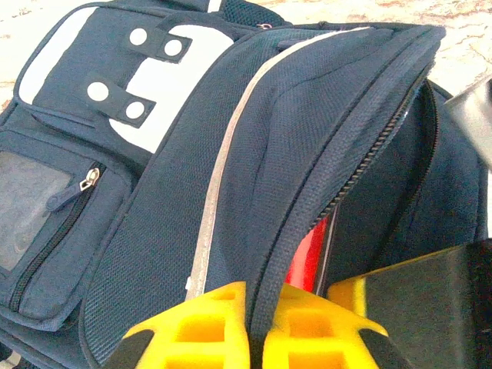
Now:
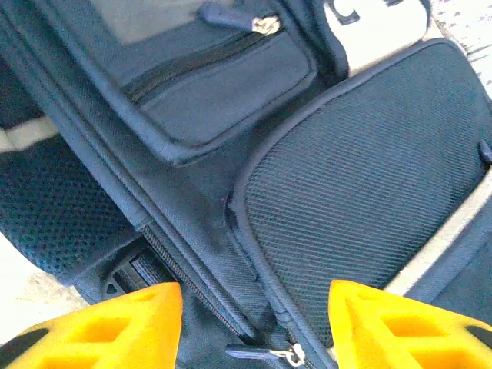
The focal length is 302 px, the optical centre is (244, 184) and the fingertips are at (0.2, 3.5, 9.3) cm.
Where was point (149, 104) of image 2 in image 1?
[22, 305]
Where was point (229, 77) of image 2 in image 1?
[73, 241]
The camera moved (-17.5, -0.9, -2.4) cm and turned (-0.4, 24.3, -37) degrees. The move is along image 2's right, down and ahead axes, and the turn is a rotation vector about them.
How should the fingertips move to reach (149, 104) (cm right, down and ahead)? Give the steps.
Same point in image 1: (22, 305)
Lens distortion: small
With the camera's turn undone = (22, 305) rotated by (0.4, -24.3, 37) degrees = (-349, 58)
Disparity in x = -349 - 149 = -498 px
Pixels from centre = -349 - 244 = -593 px
Depth = (focal length * move right - pixels from centre * move ahead) / disparity = (302 * (-17.5) - (-593) * (-2.4)) / (-498) = (-5285 - 1423.2) / (-498) = -6708.2 / (-498) = 13.5 cm
Right of the camera = (x - centre x) * depth / focal length = (149 - 244) * 13.5 / 302 = -4.2 cm
Down from the camera = (y - centre y) * depth / focal length = (104 - 184) * 13.5 / 302 = -3.6 cm
Offset = (right, down, depth) - fingertips = (-4.2, -3.6, 13.5) - (0.2, 3.5, 9.3) = (-4.4, -7.1, 4.2) cm
Between the fingers? no
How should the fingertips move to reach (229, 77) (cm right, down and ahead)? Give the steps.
Same point in image 1: (73, 241)
Lens distortion: small
With the camera's turn undone = (73, 241) rotated by (0.4, -24.3, 37) degrees = (-159, 43)
Disparity in x = -159 - 229 = -388 px
Pixels from centre = -159 - 244 = -403 px
Depth = (focal length * move right - pixels from centre * move ahead) / disparity = (302 * (-17.5) - (-403) * (-2.4)) / (-388) = (-5285 - 967.2) / (-388) = -6252.2 / (-388) = 16.1 cm
Right of the camera = (x - centre x) * depth / focal length = (229 - 244) * 16.1 / 302 = -0.8 cm
Down from the camera = (y - centre y) * depth / focal length = (77 - 184) * 16.1 / 302 = -5.7 cm
Offset = (right, down, depth) - fingertips = (-0.8, -5.7, 16.1) - (0.2, 3.5, 9.3) = (-1.0, -9.2, 6.8) cm
Between the fingers? no
